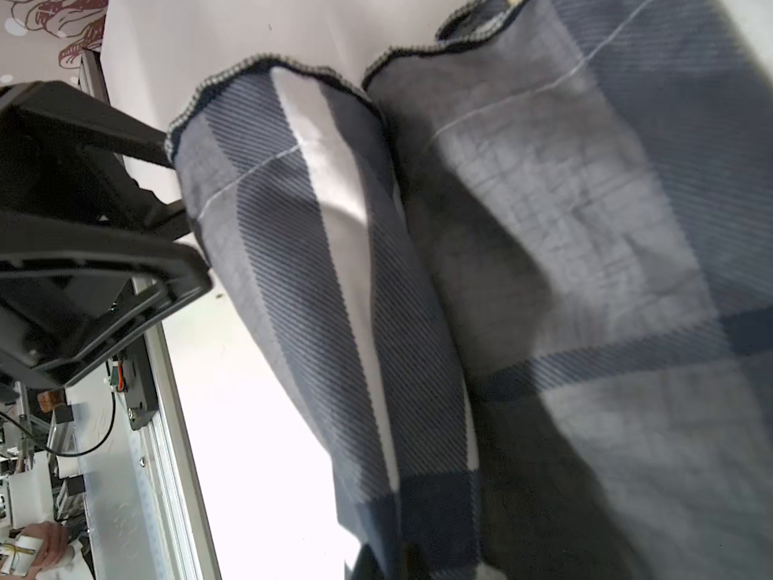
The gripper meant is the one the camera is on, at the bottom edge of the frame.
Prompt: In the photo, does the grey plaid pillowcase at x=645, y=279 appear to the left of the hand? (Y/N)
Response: N

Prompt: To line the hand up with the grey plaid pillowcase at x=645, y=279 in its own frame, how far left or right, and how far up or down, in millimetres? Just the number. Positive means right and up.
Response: 53, 61

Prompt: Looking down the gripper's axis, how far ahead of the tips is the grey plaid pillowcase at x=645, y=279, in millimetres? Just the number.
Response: 16

